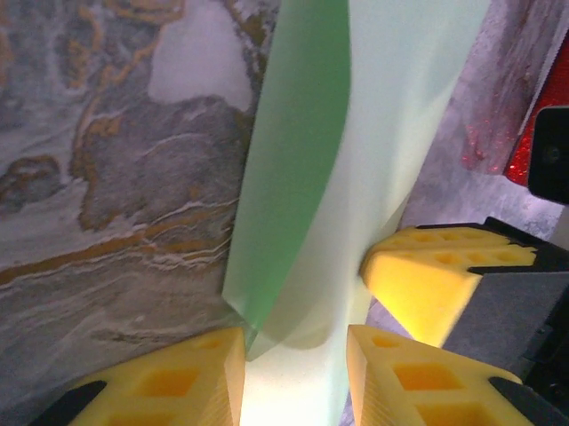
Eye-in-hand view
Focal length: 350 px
<question>Point column 476, row 226 — depth? Tell me briefly.</question>
<answer>Roughly 168 mm from the viewpoint.</answer>
<question>Point column 387, row 44 — depth? Tell me briefly.</question>
<answer>Roughly 90 mm from the viewpoint.</answer>
<question>Point column 404, row 356 — depth? Tell me briefly.</question>
<answer>Roughly 71 mm from the viewpoint.</answer>
<question>Point column 483, row 122 — depth? Tell me briefly.</question>
<answer>Roughly 198 mm from the viewpoint.</answer>
